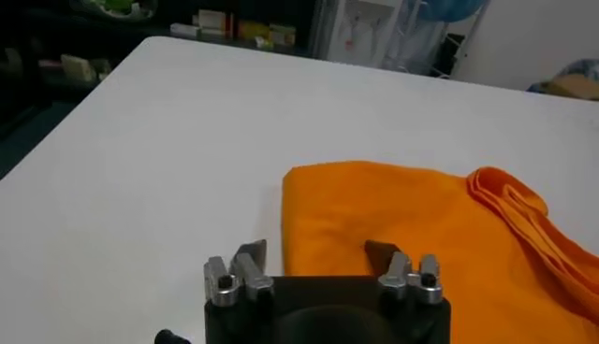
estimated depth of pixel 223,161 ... 313 mm.
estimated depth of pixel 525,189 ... 310 mm.
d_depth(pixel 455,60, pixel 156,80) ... 1243 mm.
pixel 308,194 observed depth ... 270 mm.
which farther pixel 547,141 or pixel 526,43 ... Pixel 526,43.
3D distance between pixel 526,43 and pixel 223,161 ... 2338 mm.
